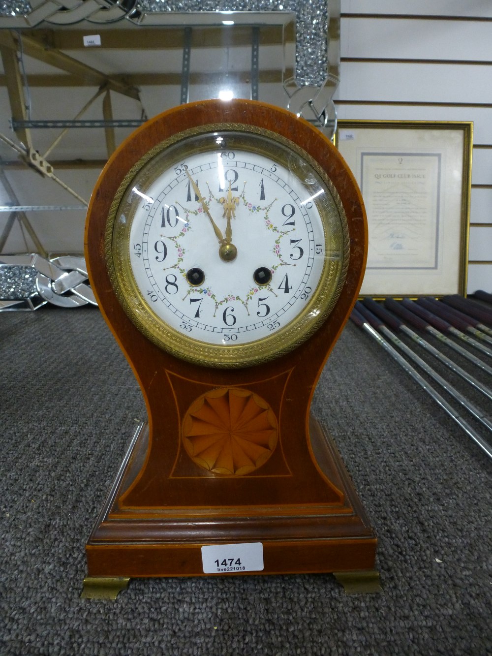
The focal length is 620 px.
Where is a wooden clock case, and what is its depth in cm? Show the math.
Position in the image: (170, 386)
Opposite edges: (223, 104), (246, 573)
Apparent size = √((246 − 223)² + (573 − 104)²) = 470 px
Actual size ≈ 30.6 cm
Depth = focal length × actual size / apparent size = 620 × 30.6 / 470 = 40.4 cm
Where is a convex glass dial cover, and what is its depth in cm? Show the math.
Position in the image: (226, 245)
Opposite edges: (169, 139), (285, 352)
Apparent size = √((285 − 169)² + (352 − 139)²) = 243 px
Actual size ≈ 14.7 cm
Depth = focal length × actual size / apparent size = 620 × 14.7 / 243 = 37.5 cm
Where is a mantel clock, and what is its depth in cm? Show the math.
Position in the image: (228, 344)
Opposite edges: (220, 100), (235, 573)
Apparent size = √((235 − 220)² + (573 − 100)²) = 473 px
Actual size ≈ 29.5 cm
Depth = focal length × actual size / apparent size = 620 × 29.5 / 473 = 38.7 cm
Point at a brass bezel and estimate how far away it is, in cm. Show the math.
Position in the image: (195, 345)
Opposite edges: (106, 221), (328, 313)
Apparent size = √((328 − 106)² + (313 − 221)²) = 240 px
Actual size ≈ 14.8 cm
Depth = focal length × actual size / apparent size = 620 × 14.8 / 240 = 38.2 cm
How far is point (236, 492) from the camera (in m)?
0.418
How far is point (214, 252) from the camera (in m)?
0.380
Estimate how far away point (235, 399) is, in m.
0.405
